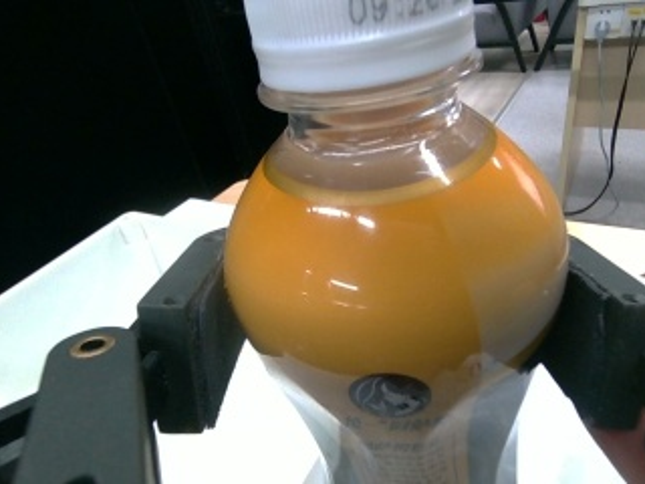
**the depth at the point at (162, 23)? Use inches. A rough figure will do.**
49 in

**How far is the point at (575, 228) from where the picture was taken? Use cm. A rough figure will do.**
42 cm

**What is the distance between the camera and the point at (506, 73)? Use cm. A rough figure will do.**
292 cm

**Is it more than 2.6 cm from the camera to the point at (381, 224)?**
yes

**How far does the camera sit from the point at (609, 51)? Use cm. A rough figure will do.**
115 cm

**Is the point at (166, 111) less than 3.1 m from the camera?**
yes

